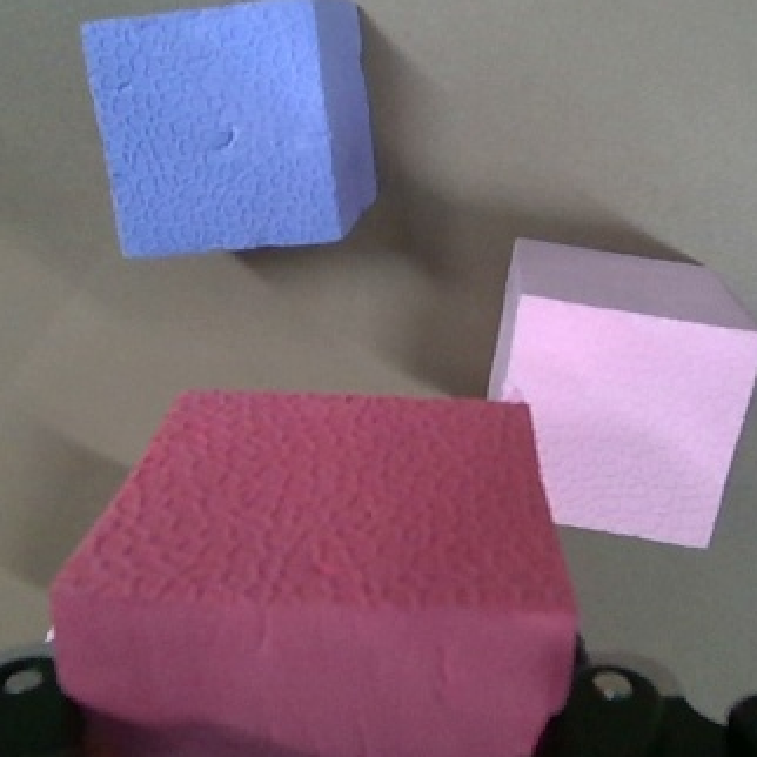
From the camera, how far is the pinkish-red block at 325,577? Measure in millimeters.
~104 mm.

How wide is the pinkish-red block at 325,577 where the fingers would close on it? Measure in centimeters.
~5.8 cm.

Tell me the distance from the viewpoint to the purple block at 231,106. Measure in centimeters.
~22.0 cm.

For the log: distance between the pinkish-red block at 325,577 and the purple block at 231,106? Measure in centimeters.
~14.2 cm.

